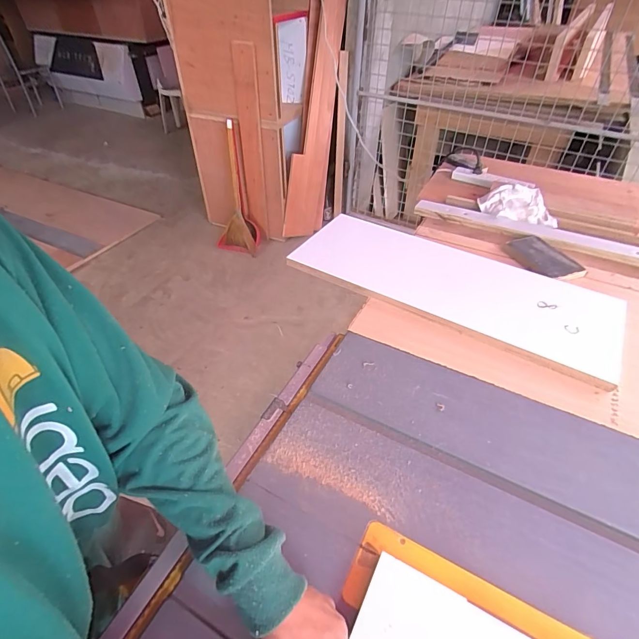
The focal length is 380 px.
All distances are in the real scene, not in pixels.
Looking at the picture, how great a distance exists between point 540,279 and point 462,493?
1.726ft

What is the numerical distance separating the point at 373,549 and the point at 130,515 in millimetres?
412

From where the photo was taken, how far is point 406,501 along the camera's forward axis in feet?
1.652

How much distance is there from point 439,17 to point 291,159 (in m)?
0.929

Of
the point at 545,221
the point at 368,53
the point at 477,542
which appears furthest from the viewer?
the point at 368,53

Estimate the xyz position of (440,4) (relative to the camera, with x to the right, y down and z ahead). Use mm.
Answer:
(523, -1363, 1663)

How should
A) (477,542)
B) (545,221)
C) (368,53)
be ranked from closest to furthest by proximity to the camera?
(477,542), (545,221), (368,53)

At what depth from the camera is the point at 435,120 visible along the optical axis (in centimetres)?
203.3

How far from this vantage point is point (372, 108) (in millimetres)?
2038

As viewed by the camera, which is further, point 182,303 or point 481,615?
point 182,303

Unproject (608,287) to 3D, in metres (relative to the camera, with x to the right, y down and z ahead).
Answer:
(0.626, -0.070, 0.833)

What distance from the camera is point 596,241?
0.952 m

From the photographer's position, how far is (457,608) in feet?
1.320

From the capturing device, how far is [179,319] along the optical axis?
70.63 inches

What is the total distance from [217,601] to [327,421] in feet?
0.845

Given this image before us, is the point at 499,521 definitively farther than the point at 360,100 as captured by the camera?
No

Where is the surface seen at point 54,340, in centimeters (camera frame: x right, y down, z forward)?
(-17.3, 1.4, 25.2)

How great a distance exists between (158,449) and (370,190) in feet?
7.308

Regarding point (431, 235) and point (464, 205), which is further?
point (464, 205)

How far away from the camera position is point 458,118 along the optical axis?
1.945 metres

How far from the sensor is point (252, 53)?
1.622 m

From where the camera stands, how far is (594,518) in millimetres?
487

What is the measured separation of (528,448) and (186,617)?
48.6cm
